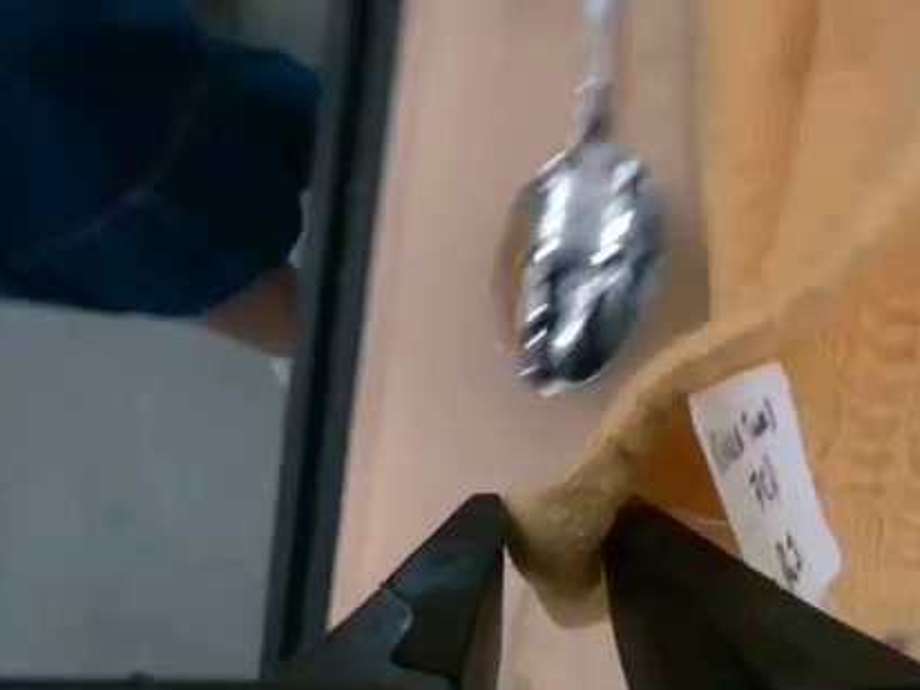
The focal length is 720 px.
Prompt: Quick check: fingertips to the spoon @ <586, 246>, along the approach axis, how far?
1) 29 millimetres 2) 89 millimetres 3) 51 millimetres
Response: 3)

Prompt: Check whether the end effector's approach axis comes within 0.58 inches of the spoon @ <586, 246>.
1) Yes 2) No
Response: 2)

